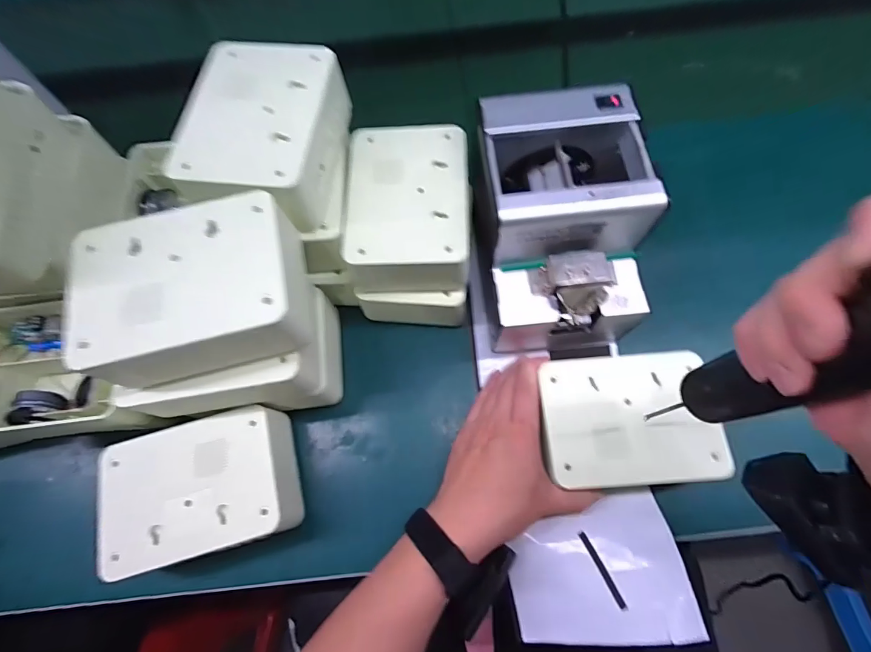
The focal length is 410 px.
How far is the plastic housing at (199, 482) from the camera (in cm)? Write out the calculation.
Endpoints: (97, 517), (296, 459)
Physical size ≈ 17.7 cm
Apparent size = √((296 − 97)² + (517 − 459)²) = 207 px
Depth = focal length × physical size ÷ apparent size = 410 × 17.7 ÷ 207 = 35.1 cm
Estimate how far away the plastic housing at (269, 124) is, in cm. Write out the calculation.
Endpoints: (330, 49), (287, 215)
Physical size ≈ 13.8 cm
Apparent size = √((330 − 287)² + (215 − 49)²) = 171 px
Depth = focal length × physical size ÷ apparent size = 410 × 13.8 ÷ 171 = 33.1 cm
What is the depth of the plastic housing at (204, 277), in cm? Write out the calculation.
Endpoints: (63, 321), (305, 264)
Physical size ≈ 17.3 cm
Apparent size = √((305 − 63)² + (321 − 264)²) = 249 px
Depth = focal length × physical size ÷ apparent size = 410 × 17.3 ÷ 249 = 28.5 cm
